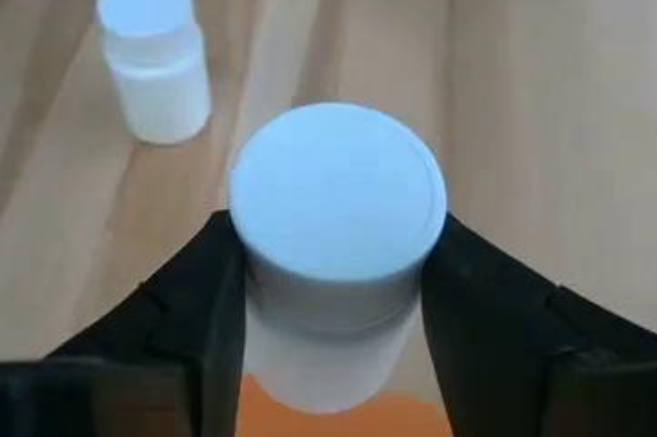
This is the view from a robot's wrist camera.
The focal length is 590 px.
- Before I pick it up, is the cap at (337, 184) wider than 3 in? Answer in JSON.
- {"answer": false}
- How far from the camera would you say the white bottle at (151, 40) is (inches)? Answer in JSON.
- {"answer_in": 8.4}
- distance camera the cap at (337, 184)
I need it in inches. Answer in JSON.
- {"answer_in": 3.5}
